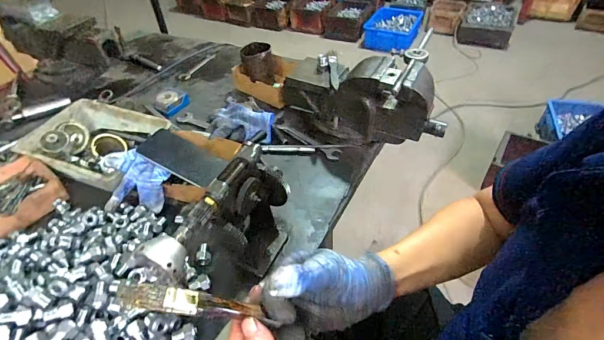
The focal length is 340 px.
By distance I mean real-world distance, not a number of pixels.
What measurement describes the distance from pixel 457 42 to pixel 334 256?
104.17 inches

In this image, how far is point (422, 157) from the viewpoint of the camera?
168.1 cm

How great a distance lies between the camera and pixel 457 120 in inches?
70.65

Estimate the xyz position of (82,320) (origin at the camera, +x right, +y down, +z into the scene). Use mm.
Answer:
(-265, 182, 412)

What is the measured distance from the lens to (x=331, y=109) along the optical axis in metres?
0.704

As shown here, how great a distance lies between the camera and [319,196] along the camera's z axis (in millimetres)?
621

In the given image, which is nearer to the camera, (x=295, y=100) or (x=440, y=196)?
(x=295, y=100)

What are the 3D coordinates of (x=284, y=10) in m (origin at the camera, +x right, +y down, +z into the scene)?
(-0.140, -1.241, 2.658)

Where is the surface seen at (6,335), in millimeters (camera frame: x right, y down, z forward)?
(-328, 184, 379)

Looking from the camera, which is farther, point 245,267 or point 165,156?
point 165,156

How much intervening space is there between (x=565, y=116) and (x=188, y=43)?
64.21 inches

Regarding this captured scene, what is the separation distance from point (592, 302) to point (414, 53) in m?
0.582

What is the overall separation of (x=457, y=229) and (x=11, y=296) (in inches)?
20.85

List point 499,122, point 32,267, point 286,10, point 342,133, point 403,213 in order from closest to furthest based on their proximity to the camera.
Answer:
point 32,267
point 342,133
point 403,213
point 499,122
point 286,10

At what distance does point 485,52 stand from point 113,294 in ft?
8.377

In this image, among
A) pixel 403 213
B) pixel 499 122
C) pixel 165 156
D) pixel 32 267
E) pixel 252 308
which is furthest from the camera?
pixel 499 122

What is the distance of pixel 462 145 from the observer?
1.674 m

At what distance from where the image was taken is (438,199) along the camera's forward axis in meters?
1.392

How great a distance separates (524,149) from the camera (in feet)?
4.314

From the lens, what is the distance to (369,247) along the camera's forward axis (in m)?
1.223

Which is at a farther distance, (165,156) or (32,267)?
(165,156)

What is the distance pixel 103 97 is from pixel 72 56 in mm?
154

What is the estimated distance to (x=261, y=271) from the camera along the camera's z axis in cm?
50.6
